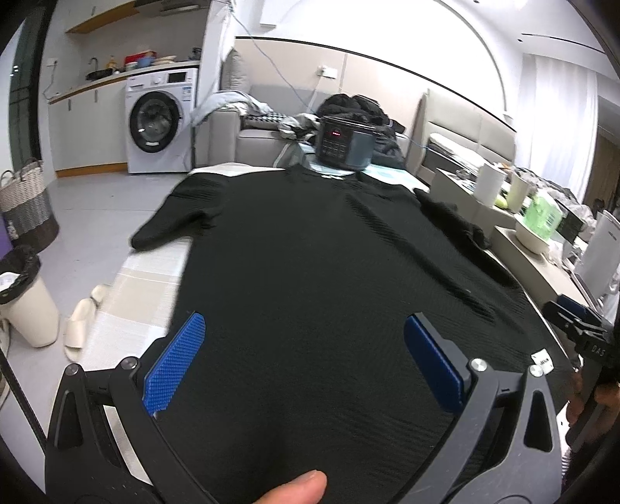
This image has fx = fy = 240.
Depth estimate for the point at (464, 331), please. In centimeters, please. About 27.7 centimeters from the camera.
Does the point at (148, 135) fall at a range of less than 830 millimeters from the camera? no
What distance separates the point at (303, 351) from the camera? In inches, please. 8.8 inches.
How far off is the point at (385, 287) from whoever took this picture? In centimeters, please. About 32.5 centimeters from the camera.
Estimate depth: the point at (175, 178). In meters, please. 1.930 meters from the camera.
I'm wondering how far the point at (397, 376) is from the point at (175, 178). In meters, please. Looks like 2.281 meters.
